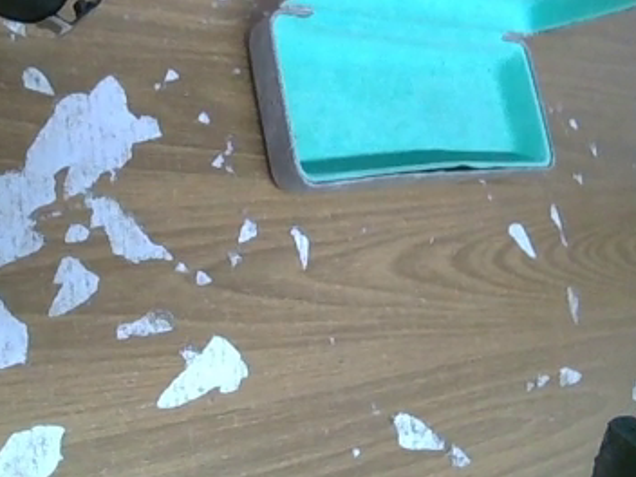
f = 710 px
### What is the distance between the camera and the spot at pixel [571, 67]?
Options: 8.7 inches | 4.7 inches | 2.6 inches | 16.2 inches
16.2 inches

### What is the distance between the camera and the spot at pixel [118, 275]?
Options: 15.2 inches | 4.6 inches | 8.4 inches | 27.5 inches
8.4 inches

### What is the distance between the camera and the spot at pixel [389, 203]?
Options: 11.6 inches | 22.8 inches
11.6 inches

### What is the distance between the camera and the spot at pixel [369, 100]?
Options: 11.6 inches | 32.0 inches | 19.3 inches
11.6 inches

### What is the distance between the camera and the spot at pixel [396, 344]?
Options: 6.5 inches | 11.2 inches
11.2 inches

### What is the distance between the camera and the spot at pixel [109, 322]?
Options: 5.6 inches | 8.2 inches | 12.1 inches | 3.8 inches
8.2 inches

### Depth reading at the spot at pixel [129, 392]?
Options: 5.1 inches | 8.2 inches
8.2 inches

### The spot at pixel [118, 275] to the spot at pixel [369, 100], how far?
Options: 5.3 inches | 3.2 inches | 8.9 inches
5.3 inches

